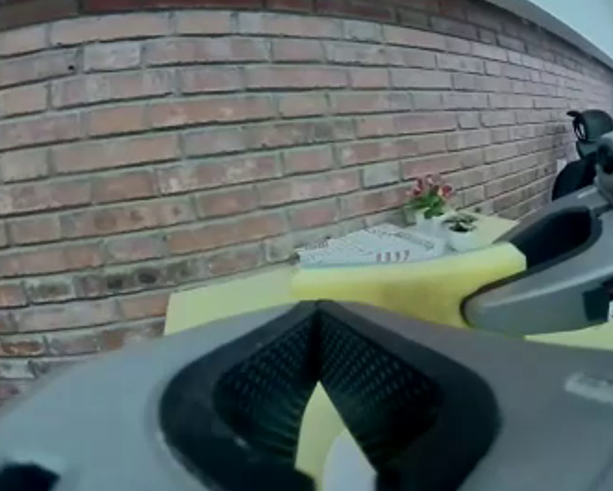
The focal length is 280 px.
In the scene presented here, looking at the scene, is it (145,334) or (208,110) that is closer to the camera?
(208,110)

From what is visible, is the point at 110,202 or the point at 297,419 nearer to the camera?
the point at 297,419

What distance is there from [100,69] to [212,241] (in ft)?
1.242

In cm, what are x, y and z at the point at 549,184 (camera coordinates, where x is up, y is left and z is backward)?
(21.1, -110.1, -101.5)

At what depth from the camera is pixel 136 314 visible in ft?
1.666

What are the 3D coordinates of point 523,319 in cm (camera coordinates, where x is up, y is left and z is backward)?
(-4.4, -11.0, -12.7)

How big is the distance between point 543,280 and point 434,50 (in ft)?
2.483

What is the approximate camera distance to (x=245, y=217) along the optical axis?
0.535m

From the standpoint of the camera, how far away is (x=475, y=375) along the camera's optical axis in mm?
60

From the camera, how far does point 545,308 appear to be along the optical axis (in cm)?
11.6

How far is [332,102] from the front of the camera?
21.02 inches

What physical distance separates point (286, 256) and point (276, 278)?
60mm

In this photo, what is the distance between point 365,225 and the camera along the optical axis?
25.55 inches

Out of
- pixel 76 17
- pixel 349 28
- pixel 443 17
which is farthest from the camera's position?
pixel 443 17

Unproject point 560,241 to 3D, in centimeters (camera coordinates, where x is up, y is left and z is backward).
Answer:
(-0.8, -16.9, -15.3)

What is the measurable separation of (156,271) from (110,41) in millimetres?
432

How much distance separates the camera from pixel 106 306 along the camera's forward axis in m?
0.482

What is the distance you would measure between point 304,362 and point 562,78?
1.743 m

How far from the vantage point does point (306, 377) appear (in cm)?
10.5

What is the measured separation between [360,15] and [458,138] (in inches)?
17.47

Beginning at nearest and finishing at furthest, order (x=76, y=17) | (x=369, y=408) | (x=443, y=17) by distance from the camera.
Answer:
(x=369, y=408) → (x=76, y=17) → (x=443, y=17)

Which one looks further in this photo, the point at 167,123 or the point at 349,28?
the point at 349,28

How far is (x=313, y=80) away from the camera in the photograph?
50.4 cm
